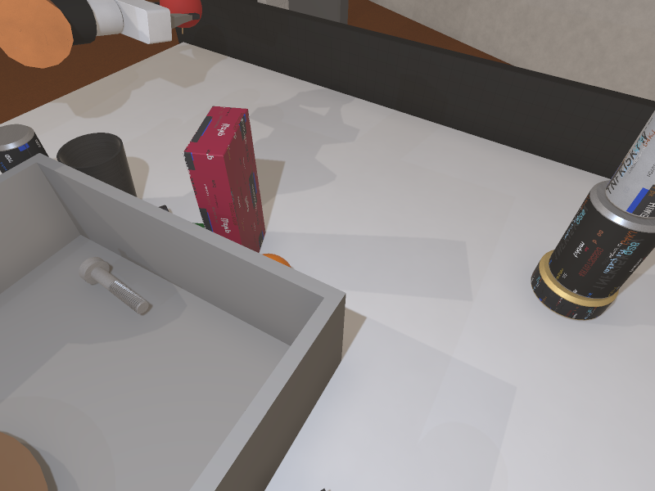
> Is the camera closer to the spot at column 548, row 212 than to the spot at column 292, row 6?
yep
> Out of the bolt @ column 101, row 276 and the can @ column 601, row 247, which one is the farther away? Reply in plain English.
The bolt is deeper.
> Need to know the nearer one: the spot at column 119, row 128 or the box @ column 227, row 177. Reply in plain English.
That would be the box @ column 227, row 177.
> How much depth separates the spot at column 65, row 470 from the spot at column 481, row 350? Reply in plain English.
The spot at column 481, row 350 is farther by 3.4 inches.
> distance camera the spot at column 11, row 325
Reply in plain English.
Depth: 18.2 inches.
